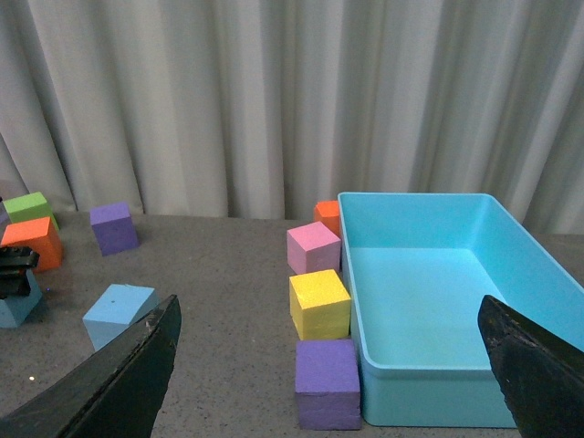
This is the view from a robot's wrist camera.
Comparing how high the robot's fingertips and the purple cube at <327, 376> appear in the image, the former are higher.
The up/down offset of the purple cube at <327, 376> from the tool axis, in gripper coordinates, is 216mm down.
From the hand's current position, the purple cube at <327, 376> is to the right.
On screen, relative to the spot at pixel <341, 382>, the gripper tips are higher.
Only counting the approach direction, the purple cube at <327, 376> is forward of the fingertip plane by 140mm.
